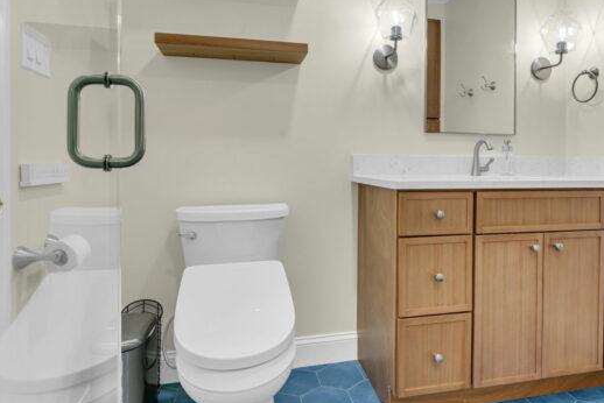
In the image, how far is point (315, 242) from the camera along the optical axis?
6.39 ft

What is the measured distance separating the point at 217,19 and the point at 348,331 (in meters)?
1.60

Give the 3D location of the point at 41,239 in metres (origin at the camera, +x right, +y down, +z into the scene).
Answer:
(-0.59, 0.08, 0.98)

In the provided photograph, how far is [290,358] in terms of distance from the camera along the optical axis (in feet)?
4.14

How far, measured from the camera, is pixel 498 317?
153 cm

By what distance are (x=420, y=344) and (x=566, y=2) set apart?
6.64ft

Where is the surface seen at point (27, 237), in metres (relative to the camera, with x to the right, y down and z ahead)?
(-0.59, 0.07, 0.93)

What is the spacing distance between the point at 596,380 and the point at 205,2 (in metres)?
2.38

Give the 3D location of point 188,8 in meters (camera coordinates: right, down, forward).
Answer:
(-0.50, -0.86, 1.74)

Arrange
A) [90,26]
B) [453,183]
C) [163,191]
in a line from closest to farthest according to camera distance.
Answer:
1. [90,26]
2. [453,183]
3. [163,191]

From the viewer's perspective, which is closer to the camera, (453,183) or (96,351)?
(96,351)

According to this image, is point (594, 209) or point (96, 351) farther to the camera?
point (594, 209)

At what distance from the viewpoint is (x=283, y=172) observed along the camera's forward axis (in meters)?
1.88

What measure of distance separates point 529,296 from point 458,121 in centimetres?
91

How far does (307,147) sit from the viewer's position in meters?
1.89

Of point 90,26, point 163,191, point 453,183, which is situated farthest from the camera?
point 163,191

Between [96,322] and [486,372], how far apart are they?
136cm

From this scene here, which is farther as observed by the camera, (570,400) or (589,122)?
(589,122)

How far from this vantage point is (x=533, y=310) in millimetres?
1550

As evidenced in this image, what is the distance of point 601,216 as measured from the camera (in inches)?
61.2

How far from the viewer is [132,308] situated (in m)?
1.82

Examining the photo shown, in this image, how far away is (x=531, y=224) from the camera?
152 cm

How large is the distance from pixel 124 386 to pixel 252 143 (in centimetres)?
103
